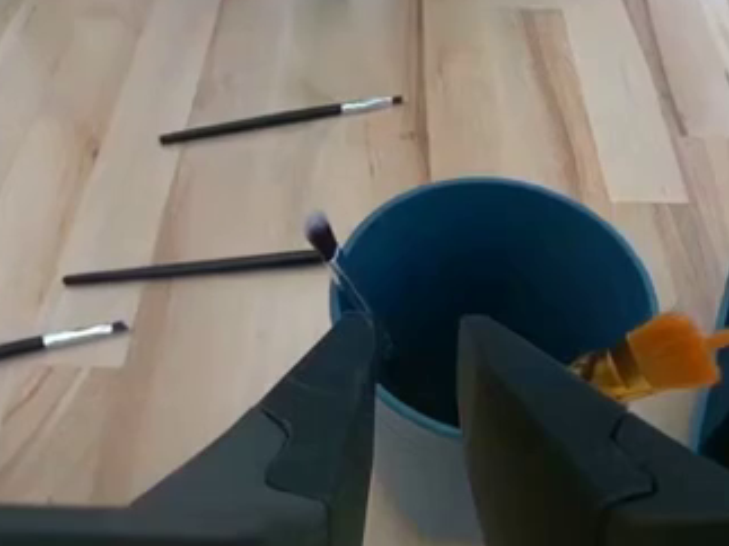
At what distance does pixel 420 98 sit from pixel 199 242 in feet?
0.525

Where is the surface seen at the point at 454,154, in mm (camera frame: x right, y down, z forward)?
(49, -65, 401)

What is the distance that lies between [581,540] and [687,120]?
404mm

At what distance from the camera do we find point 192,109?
42.6 centimetres

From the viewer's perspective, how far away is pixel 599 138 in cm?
40.8

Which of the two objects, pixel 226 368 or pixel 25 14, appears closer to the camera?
pixel 226 368

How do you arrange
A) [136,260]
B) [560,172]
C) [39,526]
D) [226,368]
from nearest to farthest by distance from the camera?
1. [39,526]
2. [226,368]
3. [136,260]
4. [560,172]

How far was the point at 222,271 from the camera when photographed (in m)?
0.352

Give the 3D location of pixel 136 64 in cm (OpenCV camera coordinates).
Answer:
(-14.3, -13.0, 45.3)

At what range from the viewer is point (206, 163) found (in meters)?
0.399

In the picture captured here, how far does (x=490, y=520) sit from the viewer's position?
0.090 metres

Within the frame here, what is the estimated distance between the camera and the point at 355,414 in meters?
0.075

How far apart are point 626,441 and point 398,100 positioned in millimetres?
379

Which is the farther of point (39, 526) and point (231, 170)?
point (231, 170)

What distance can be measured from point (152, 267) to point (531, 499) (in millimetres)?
303

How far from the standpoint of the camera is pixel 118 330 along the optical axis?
1.088ft

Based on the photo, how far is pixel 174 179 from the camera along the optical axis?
15.42 inches

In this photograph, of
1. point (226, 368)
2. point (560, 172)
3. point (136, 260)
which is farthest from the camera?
point (560, 172)

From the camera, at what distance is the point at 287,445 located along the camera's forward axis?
6.6cm

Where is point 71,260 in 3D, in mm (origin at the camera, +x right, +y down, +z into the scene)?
(-144, -6, 357)

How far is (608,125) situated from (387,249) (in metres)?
0.253

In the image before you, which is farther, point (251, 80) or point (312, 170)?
point (251, 80)

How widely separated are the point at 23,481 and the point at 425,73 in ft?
1.018
